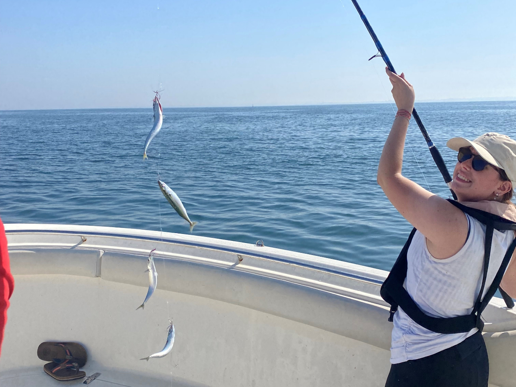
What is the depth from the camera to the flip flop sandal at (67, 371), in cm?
291.6
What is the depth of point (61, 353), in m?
2.99
